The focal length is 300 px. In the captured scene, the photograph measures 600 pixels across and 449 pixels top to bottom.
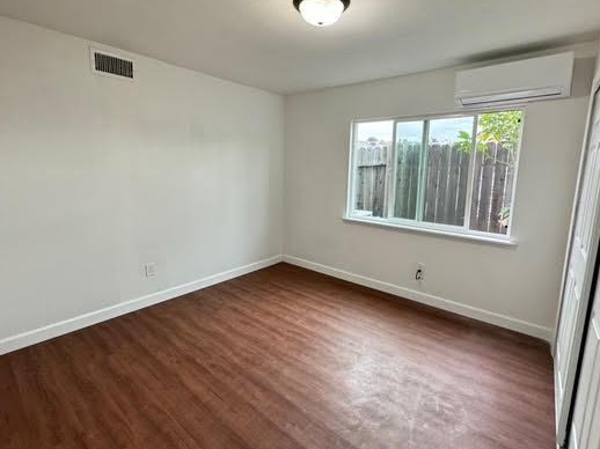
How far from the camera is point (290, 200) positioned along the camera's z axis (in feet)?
14.4

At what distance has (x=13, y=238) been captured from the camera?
7.55ft

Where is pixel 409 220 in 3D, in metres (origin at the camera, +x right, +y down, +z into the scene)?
(1.25, -0.06, 3.39)

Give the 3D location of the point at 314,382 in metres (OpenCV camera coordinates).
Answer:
(0.10, 1.07, 2.11)

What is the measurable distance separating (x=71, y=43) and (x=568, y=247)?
4171mm

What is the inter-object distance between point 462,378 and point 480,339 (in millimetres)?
621

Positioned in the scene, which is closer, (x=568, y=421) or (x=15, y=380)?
(x=568, y=421)

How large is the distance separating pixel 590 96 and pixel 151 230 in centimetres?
389

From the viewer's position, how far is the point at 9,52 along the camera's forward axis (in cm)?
209

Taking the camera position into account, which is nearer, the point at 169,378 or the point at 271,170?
the point at 169,378

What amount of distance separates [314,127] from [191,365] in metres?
3.02

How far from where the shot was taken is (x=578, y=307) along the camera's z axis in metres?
1.51

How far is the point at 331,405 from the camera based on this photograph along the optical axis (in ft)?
6.27

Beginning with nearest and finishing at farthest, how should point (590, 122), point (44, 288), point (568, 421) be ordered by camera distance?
1. point (568, 421)
2. point (590, 122)
3. point (44, 288)

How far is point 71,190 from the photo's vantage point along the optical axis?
251 centimetres

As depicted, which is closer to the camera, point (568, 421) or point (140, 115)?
point (568, 421)

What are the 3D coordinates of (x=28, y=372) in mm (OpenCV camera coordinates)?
(-1875, 1011, 2175)

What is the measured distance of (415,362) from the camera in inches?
91.2

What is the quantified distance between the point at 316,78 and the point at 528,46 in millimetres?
1934

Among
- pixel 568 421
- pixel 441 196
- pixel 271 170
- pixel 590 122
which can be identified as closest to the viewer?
pixel 568 421

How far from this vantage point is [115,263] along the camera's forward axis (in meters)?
2.86

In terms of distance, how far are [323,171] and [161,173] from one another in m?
1.95

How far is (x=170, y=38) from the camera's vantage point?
234 centimetres
